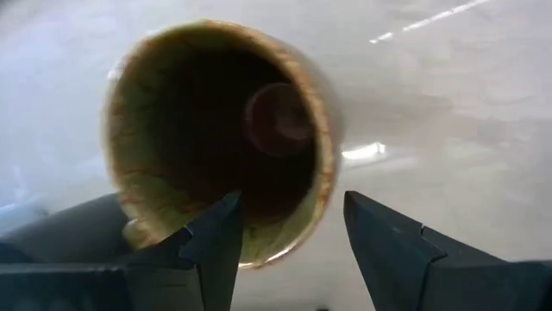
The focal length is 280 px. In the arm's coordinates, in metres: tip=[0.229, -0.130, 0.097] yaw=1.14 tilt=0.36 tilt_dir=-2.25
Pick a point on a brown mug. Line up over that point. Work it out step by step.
Brown mug: at (225, 139)
Where the gripper would land: (302, 204)
Gap right in the picture: about -0.071 m
Gap up in the picture: about 0.007 m
Picture right, in the arm's axes = (cos(yaw), sin(yaw)) = (cos(1.14), sin(1.14)) = (0.418, 0.909)
Picture up, in the arm's axes = (-sin(yaw), cos(yaw)) = (-0.909, 0.418)
Move = gap right * picture right + gap up * picture up = -0.071 * (0.418, 0.909) + 0.007 * (-0.909, 0.418) = (-0.036, -0.062) m
New position = tip + move = (0.229, -0.130) + (-0.036, -0.062) = (0.193, -0.192) m
Distance to move = sqrt((-0.036)^2 + (-0.062)^2) = 0.072 m
Lined up before moving (within 0.02 m)? 0.072 >= 0.02, so no
